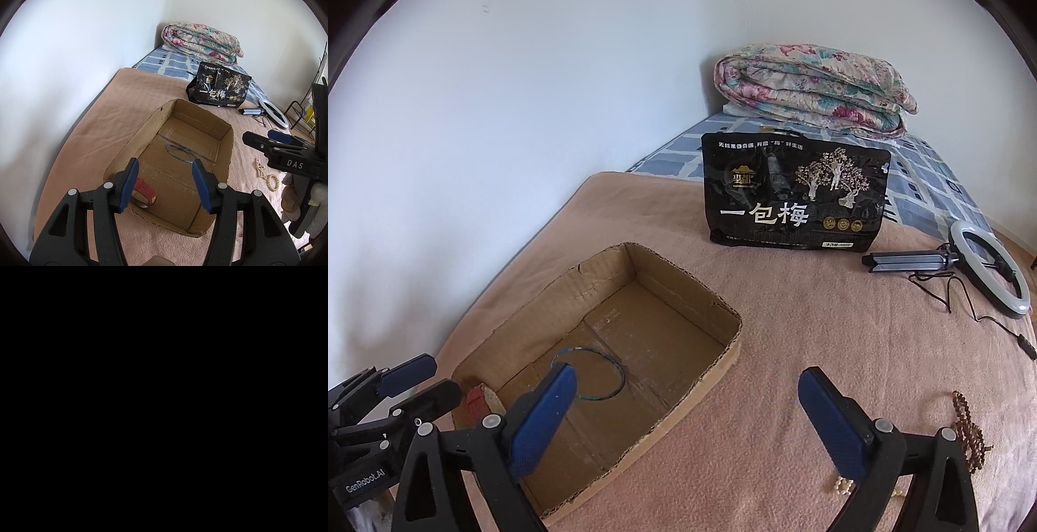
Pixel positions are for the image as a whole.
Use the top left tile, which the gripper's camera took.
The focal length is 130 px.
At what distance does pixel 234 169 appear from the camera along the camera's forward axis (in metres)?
0.271

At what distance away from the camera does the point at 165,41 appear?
86.6cm

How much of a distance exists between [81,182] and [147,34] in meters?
0.841

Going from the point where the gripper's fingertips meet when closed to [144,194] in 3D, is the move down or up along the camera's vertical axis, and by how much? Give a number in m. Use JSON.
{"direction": "down", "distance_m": 0.056}

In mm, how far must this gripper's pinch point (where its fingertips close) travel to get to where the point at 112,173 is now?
99

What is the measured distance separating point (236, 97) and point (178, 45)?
760mm

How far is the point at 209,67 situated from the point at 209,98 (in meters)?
0.107

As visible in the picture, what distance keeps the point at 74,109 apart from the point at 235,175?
449mm

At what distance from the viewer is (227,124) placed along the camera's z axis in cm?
28.1

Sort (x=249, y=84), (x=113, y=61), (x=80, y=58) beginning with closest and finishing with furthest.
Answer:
(x=80, y=58) < (x=113, y=61) < (x=249, y=84)

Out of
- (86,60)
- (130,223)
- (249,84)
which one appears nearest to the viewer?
(130,223)

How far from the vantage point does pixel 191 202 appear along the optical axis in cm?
20.4

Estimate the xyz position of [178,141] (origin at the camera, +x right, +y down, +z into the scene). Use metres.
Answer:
(0.032, 0.029, 0.293)

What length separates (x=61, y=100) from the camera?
0.713 feet

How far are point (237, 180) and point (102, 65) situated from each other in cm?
51.8

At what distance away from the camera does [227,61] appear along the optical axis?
922 mm

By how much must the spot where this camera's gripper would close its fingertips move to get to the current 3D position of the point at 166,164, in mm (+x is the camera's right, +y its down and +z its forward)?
(5, 37, 121)

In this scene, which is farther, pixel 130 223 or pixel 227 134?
pixel 227 134

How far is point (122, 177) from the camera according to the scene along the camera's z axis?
8.1 centimetres

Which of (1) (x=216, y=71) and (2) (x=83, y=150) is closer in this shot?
(2) (x=83, y=150)

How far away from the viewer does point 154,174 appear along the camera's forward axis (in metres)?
0.231

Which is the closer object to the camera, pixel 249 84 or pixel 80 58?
pixel 80 58

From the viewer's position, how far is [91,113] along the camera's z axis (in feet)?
1.003

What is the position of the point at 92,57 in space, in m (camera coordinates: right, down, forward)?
(-0.209, -0.205, 0.278)

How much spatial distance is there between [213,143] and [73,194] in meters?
0.315

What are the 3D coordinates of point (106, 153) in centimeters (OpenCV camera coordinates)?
(-12.5, 5.1, 24.4)

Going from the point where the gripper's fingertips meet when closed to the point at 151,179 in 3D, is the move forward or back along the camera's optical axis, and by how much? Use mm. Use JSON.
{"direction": "forward", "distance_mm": 93}
